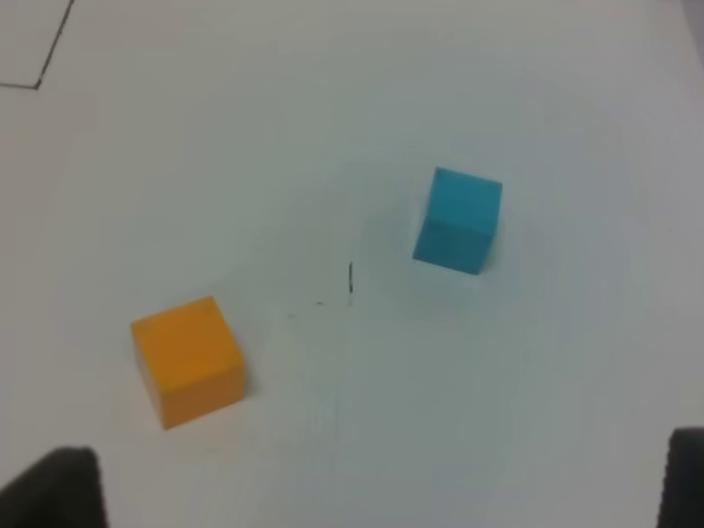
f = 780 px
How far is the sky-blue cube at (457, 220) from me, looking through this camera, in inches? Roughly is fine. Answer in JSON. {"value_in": 17}
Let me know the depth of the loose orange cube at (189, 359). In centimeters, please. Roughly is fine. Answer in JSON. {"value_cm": 36}
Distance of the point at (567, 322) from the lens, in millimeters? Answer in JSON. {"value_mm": 448}
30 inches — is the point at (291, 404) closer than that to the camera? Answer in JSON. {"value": true}
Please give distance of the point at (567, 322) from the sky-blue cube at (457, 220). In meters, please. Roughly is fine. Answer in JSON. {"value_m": 0.09}
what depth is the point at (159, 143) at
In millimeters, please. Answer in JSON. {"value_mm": 504}
